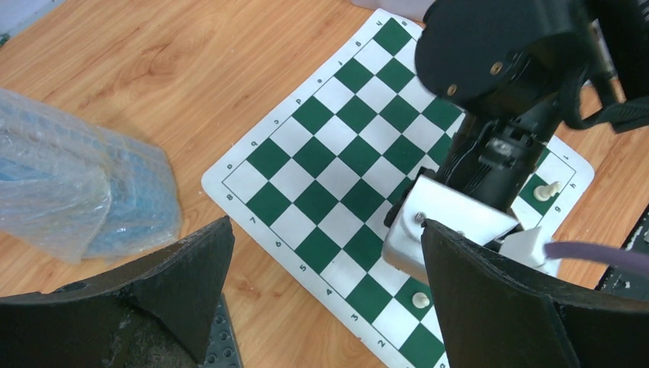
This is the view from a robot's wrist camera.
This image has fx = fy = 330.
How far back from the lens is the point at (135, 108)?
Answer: about 386 millimeters
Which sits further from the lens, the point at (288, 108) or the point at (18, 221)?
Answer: the point at (288, 108)
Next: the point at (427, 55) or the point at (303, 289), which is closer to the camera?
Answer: the point at (427, 55)
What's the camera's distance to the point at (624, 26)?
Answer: about 171 millimeters
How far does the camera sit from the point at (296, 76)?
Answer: about 407 millimeters
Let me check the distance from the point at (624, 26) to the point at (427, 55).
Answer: about 103 millimeters
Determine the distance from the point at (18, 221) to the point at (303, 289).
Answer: about 239 millimeters
